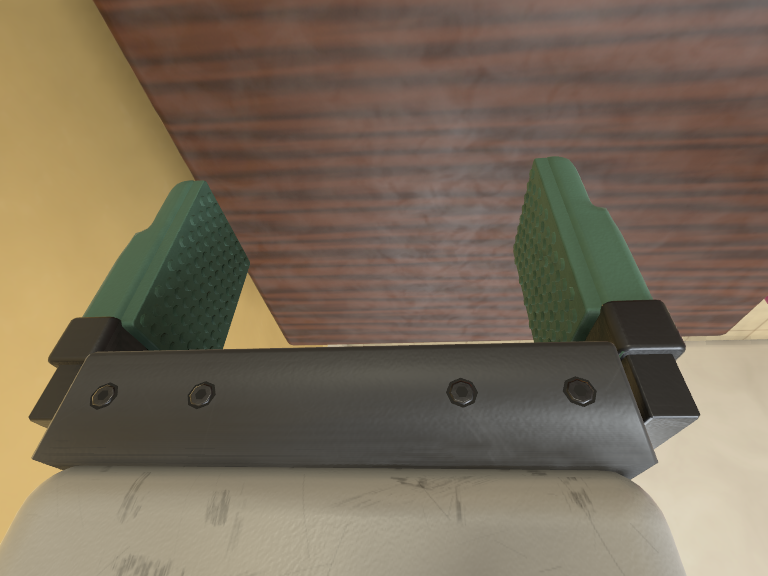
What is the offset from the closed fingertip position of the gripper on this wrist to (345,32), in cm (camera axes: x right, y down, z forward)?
(-3.0, -20.7, 22.8)

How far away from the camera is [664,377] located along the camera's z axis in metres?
0.068

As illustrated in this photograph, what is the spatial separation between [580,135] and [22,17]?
603 mm

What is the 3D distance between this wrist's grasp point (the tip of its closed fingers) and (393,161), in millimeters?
355

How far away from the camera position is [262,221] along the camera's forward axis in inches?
21.36

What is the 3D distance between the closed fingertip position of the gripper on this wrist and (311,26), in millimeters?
314

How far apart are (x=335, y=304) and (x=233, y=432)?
2.074ft

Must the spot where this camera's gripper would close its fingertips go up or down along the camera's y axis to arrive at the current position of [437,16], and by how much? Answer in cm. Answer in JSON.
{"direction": "up", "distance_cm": 21.3}

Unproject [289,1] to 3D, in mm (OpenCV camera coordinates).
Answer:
(-81, -245, 340)

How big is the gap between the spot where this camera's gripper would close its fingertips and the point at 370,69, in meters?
0.314

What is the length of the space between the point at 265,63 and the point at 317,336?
50.5 centimetres

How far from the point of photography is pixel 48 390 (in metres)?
0.079

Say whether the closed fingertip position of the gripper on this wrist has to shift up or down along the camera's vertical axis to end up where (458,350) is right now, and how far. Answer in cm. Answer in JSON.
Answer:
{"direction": "down", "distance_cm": 3.3}

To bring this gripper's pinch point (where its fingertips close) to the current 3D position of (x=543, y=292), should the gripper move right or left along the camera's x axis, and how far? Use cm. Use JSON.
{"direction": "right", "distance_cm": 4.6}

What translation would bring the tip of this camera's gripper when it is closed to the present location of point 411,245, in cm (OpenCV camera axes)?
(4.4, -3.8, 44.1)

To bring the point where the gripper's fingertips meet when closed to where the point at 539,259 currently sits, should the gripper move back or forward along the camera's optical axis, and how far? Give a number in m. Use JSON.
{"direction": "back", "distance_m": 0.023}

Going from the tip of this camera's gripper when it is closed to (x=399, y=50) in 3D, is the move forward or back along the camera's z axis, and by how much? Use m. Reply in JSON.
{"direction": "forward", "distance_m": 0.238}

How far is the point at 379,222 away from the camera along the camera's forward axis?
53.7cm

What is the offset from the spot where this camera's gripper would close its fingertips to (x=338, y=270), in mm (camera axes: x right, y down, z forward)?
(-67, -4, 490)

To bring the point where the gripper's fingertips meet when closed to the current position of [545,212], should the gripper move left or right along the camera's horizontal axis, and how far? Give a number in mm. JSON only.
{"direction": "right", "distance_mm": 45}
